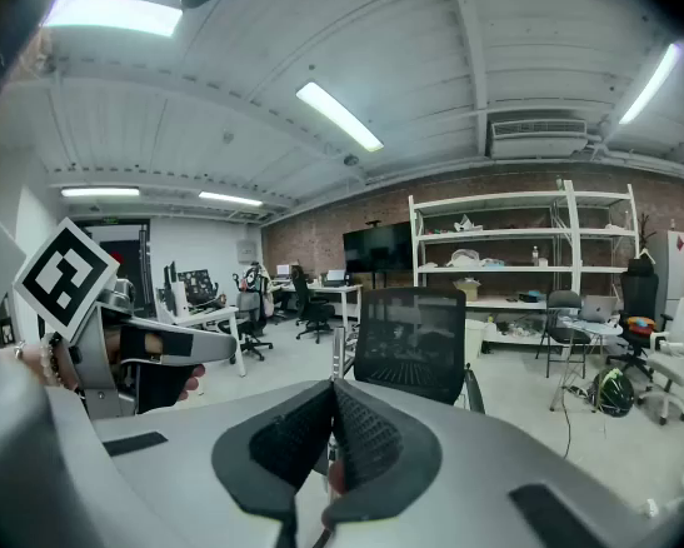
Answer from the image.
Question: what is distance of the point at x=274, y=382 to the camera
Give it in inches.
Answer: 70.7

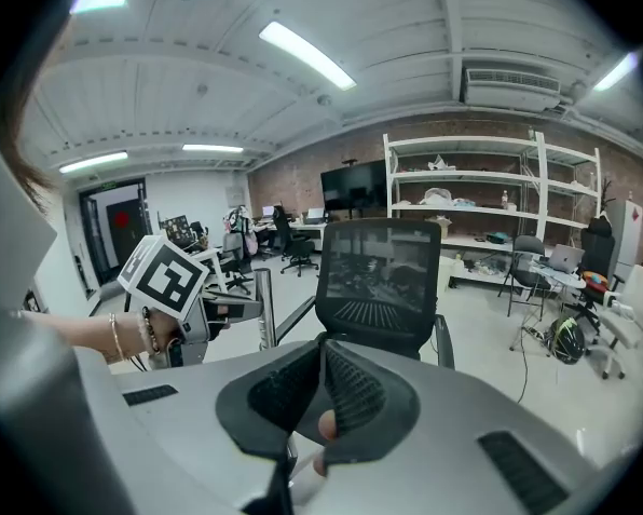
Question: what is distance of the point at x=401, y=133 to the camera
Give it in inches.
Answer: 90.7

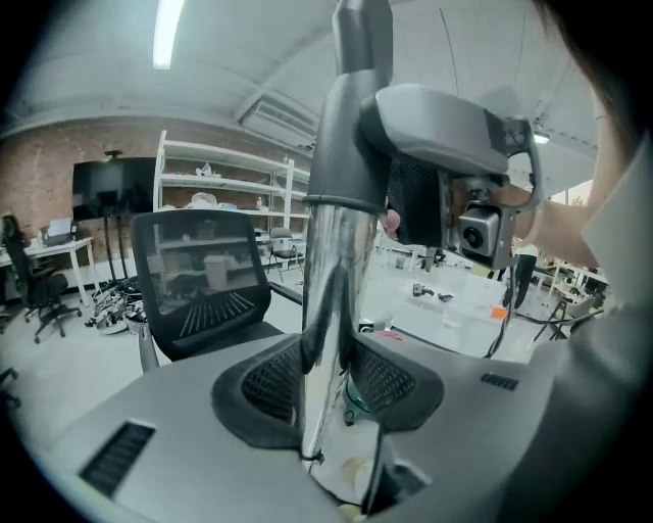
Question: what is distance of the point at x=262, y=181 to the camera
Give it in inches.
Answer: 115.4

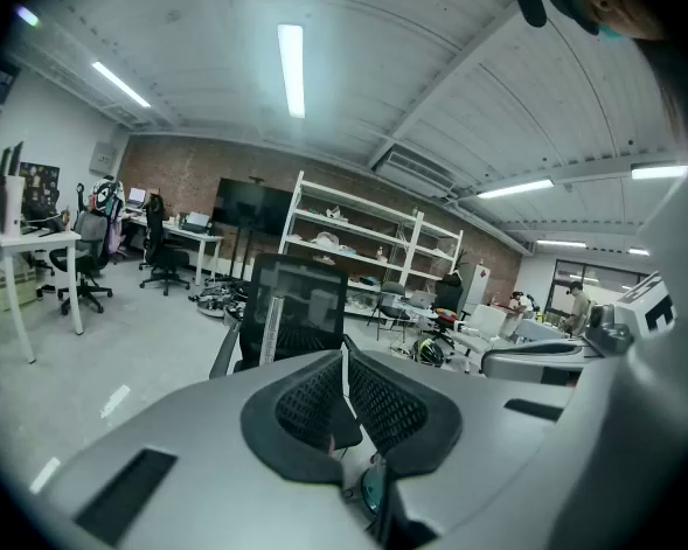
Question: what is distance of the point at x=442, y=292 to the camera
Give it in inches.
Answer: 120.4

